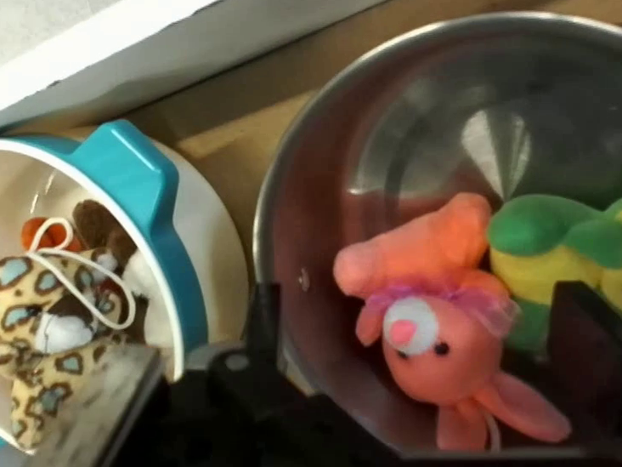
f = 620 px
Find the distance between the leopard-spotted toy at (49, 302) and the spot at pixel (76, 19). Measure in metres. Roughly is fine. Approx. 0.77 metres.
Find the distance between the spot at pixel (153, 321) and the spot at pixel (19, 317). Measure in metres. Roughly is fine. Approx. 0.05 metres.
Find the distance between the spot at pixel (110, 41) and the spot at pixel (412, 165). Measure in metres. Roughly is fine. Approx. 0.10 metres.
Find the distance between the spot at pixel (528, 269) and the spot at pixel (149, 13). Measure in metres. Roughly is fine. Approx. 0.12 metres.
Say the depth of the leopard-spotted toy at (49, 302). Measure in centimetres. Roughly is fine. Approx. 21 centimetres.
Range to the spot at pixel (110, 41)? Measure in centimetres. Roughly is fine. Approx. 17 centimetres.
